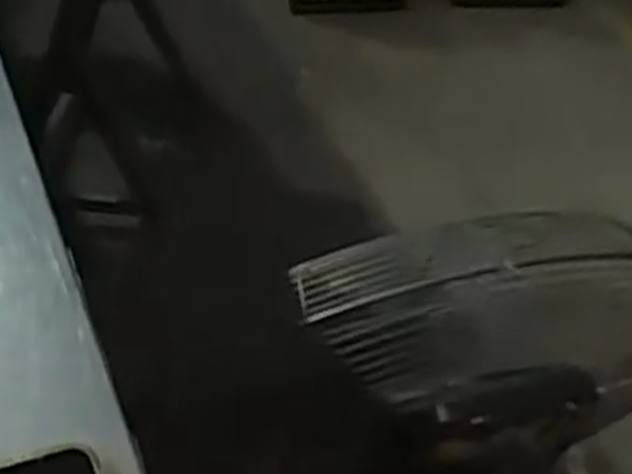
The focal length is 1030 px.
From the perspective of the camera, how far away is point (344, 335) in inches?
30.19

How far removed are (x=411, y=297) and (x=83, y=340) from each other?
1.256 feet

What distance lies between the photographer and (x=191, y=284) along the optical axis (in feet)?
5.956

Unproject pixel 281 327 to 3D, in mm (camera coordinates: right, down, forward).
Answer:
(-67, 172, 1952)

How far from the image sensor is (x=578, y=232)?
791 millimetres

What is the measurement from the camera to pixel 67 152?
1.554m

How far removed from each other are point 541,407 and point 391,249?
0.178 metres

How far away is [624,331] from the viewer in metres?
1.066

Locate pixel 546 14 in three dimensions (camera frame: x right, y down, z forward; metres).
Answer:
(0.406, -0.396, 1.919)

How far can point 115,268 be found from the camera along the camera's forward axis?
1.720m

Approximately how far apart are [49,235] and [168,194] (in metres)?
1.253

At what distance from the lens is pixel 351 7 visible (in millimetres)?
1895

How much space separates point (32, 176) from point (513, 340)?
0.640 metres

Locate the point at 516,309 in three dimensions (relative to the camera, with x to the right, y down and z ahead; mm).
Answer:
(180, 67, 960)

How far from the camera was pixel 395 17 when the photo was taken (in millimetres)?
1882

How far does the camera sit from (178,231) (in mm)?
1697
